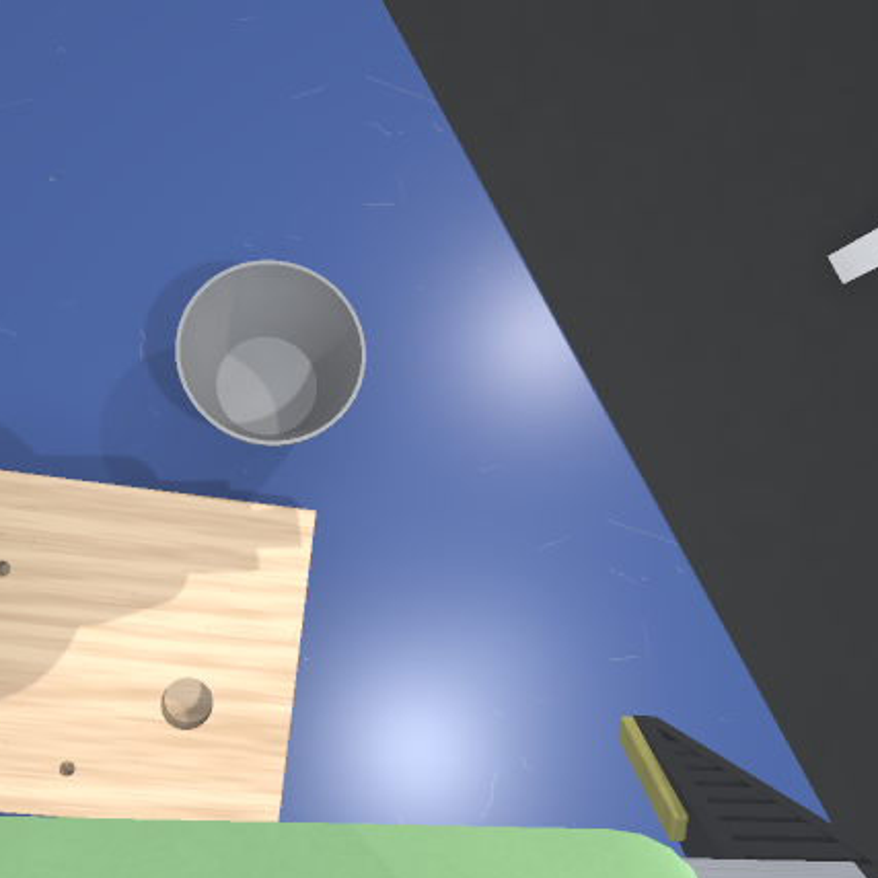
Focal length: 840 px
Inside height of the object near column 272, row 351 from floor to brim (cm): 5
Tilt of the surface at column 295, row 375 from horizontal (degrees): 0
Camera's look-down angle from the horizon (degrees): 73
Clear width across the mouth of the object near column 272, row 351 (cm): 6
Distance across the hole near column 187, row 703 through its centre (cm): 2
